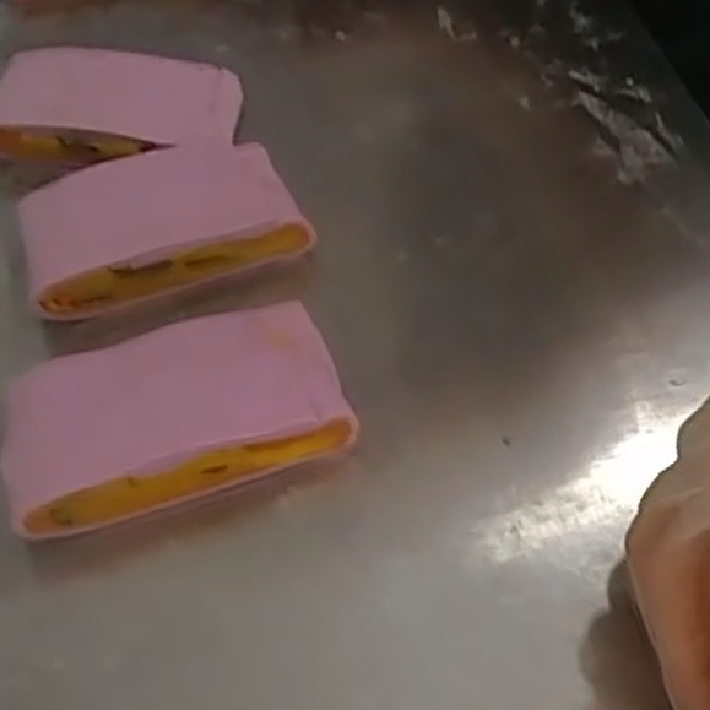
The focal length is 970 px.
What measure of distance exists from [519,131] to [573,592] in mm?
244

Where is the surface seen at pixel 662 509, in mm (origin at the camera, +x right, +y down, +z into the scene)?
(86, 43, 267)

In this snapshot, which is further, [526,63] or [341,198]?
[526,63]

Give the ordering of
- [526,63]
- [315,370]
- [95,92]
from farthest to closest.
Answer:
[526,63] > [95,92] > [315,370]

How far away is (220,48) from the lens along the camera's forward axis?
1.643ft

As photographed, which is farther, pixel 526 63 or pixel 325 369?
pixel 526 63

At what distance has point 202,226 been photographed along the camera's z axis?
0.378 meters

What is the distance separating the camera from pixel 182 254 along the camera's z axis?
374 millimetres

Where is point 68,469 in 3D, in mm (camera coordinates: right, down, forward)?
(-88, 35, 305)

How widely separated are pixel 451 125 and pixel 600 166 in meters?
0.076

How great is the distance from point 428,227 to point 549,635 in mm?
189

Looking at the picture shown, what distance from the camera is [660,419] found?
0.338m

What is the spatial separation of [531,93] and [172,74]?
17.4cm

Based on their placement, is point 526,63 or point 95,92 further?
point 526,63

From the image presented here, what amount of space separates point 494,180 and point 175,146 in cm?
14.2

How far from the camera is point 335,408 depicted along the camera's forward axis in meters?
0.326

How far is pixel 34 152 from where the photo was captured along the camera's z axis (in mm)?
428

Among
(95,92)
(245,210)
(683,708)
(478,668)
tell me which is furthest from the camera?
(95,92)

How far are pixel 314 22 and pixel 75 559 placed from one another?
0.323 meters

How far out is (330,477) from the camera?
0.335m

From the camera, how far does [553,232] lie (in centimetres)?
41.7

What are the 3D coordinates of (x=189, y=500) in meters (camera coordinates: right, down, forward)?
(-0.054, 0.048, 0.323)

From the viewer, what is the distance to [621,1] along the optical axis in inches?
23.02
